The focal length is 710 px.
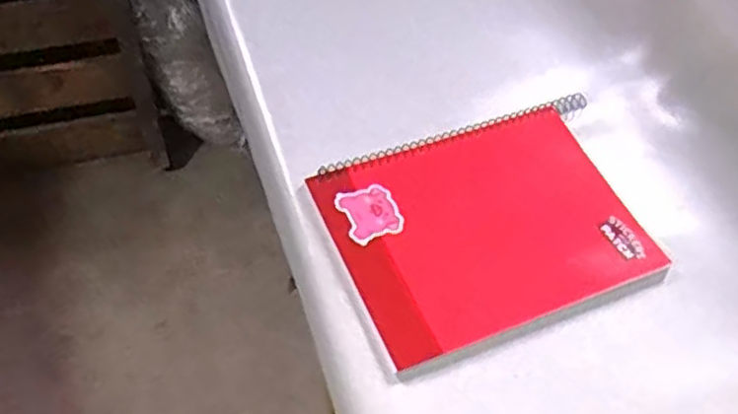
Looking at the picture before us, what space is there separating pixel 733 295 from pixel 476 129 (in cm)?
20.2

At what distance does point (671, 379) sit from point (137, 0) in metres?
1.100

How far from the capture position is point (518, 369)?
41.5 cm

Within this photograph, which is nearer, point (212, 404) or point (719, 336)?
point (719, 336)

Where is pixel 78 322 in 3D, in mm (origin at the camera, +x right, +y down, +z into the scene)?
(-502, 200, 1233)

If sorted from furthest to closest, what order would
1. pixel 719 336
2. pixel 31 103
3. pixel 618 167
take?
pixel 31 103 > pixel 618 167 > pixel 719 336

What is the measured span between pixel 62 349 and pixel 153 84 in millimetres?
512

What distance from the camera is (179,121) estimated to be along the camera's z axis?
4.640 feet

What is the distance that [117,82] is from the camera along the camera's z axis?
1.386 meters

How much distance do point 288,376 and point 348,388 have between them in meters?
0.843

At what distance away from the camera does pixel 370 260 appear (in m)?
0.445

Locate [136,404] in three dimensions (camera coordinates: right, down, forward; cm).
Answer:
(-38.6, 32.8, 118.3)

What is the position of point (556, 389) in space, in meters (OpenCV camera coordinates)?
(0.108, 0.106, 0.411)

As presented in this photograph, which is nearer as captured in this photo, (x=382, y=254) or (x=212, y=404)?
(x=382, y=254)

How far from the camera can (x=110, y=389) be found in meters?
1.192

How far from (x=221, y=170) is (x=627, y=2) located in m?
0.966

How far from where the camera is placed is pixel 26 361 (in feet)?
3.940

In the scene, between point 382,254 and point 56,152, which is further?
point 56,152

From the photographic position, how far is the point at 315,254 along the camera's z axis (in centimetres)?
45.2

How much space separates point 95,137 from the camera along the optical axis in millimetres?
1417

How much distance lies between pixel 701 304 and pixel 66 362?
1058 millimetres

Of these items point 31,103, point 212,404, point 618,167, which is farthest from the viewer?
point 31,103

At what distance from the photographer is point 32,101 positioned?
1.346m
